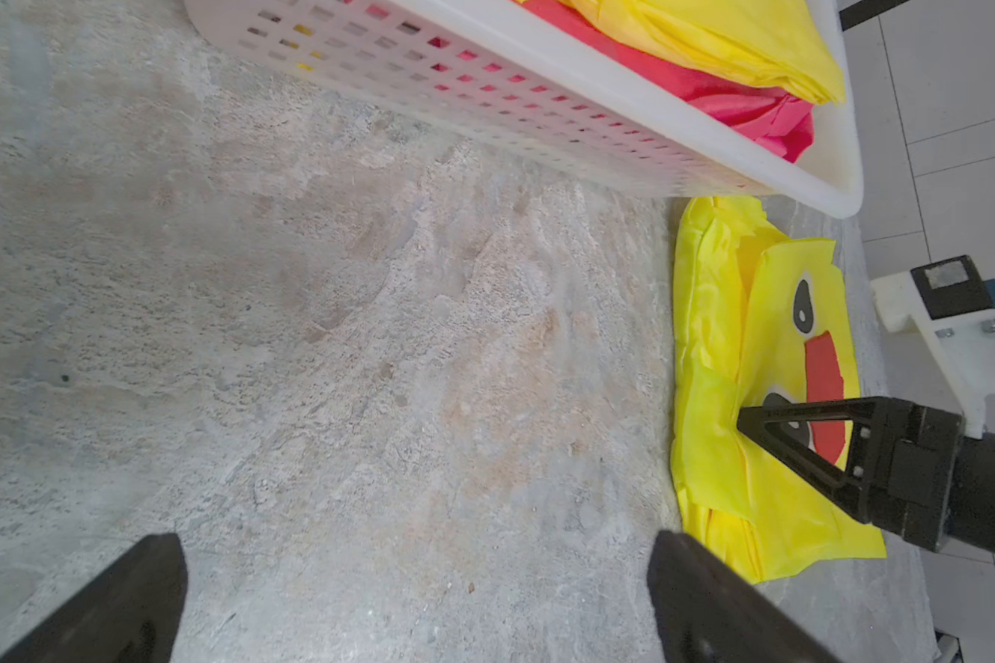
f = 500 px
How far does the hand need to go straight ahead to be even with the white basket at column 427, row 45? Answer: 9.3 cm.
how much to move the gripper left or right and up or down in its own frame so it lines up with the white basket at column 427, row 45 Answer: Right 0.1 cm, then up 7.4 cm.
